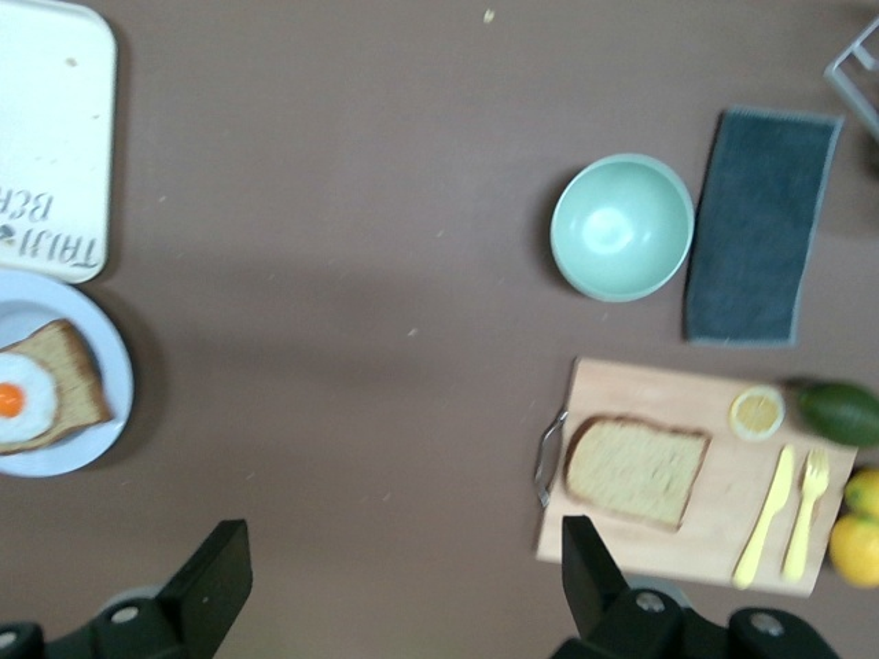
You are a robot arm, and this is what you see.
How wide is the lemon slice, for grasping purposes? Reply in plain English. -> 0.059 m or so.
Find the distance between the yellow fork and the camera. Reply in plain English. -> It's about 0.583 m away.
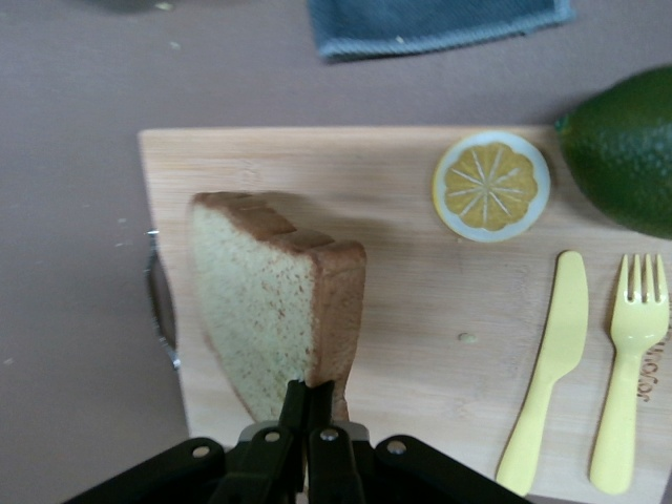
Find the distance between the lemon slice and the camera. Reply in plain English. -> It's about 0.209 m away.
